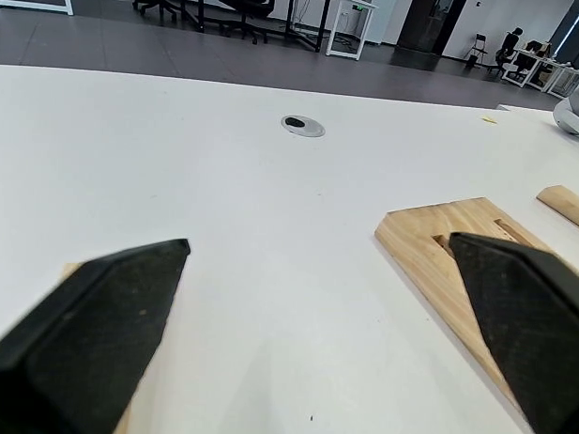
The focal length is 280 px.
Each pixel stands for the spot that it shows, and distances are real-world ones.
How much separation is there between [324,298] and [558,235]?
33.5cm

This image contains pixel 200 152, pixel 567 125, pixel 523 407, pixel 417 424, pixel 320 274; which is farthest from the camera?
pixel 567 125

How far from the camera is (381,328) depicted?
179 millimetres

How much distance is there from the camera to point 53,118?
11.22 inches

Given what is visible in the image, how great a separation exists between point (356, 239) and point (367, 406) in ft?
0.428

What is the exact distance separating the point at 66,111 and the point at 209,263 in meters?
0.239

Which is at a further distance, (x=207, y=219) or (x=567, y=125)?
(x=567, y=125)

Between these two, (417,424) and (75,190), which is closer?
(417,424)

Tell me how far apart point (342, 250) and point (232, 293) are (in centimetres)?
9.7

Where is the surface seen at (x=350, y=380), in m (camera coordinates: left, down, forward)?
(-0.034, 0.090, 0.150)

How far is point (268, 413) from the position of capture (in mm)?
132

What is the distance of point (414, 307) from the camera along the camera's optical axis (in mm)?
198

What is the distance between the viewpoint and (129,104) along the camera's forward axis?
1.104ft

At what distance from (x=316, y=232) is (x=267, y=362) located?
11.6cm

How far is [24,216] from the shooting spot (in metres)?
0.193

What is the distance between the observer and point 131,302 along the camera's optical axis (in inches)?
2.71

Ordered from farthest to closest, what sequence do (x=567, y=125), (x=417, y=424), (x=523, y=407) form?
(x=567, y=125)
(x=417, y=424)
(x=523, y=407)

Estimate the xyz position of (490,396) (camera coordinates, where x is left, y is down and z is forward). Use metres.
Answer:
(-0.119, 0.107, 0.157)

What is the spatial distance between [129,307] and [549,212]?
1.630 ft

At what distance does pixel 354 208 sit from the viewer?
279mm

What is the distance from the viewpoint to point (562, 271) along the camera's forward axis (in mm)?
56

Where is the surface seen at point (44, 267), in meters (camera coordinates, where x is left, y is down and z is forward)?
(0.139, 0.029, 0.169)

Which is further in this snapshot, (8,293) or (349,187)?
(349,187)
